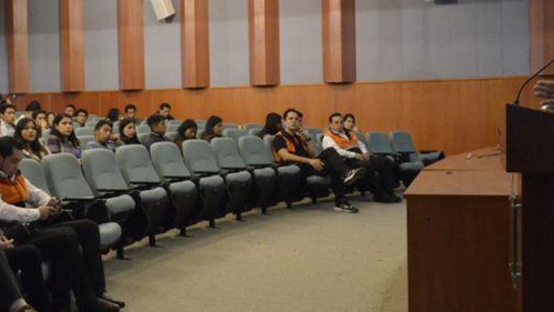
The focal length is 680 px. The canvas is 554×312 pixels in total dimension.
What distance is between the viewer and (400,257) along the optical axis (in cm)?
471

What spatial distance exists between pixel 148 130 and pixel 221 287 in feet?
15.9

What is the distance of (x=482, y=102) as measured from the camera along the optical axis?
10.6 meters

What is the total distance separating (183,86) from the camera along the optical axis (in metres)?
12.2

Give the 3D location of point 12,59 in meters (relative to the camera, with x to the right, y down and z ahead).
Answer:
(-5.29, -1.94, 13.26)

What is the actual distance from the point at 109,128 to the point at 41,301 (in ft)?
10.9

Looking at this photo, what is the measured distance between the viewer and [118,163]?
509cm

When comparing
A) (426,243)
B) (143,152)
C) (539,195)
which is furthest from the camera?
(143,152)

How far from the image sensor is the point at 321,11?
450 inches

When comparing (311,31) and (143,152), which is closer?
(143,152)

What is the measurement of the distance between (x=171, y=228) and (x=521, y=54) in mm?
7087

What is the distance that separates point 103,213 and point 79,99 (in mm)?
9152

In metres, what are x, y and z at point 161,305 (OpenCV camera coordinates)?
(-0.62, 0.80, 3.57)

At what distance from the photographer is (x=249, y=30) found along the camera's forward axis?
11.8 m

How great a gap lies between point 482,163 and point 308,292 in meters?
1.38

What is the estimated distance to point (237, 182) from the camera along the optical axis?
6063mm

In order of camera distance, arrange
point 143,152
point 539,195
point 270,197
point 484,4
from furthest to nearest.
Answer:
point 484,4
point 270,197
point 143,152
point 539,195

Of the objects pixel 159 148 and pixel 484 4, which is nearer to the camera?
pixel 159 148

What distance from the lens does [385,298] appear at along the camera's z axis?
3.58 meters

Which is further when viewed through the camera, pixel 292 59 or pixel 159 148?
pixel 292 59

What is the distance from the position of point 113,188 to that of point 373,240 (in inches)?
80.4

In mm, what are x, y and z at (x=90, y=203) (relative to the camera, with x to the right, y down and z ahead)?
(-1181, 302, 4220)

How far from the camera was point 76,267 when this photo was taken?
328 cm
